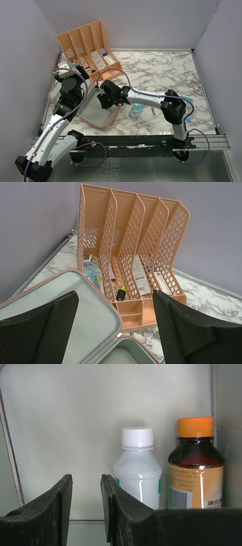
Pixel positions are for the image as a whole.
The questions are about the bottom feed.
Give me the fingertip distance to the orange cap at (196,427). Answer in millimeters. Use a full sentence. The Euclidean distance from the gripper fingertips to the orange cap at (196,427) is 98 millimeters.
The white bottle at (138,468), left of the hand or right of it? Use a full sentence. To line up with the white bottle at (138,468), the gripper must shift right.
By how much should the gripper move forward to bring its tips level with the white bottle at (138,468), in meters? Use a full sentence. The forward distance from the fingertips along the gripper's pointing direction to the white bottle at (138,468) is 0.011 meters.
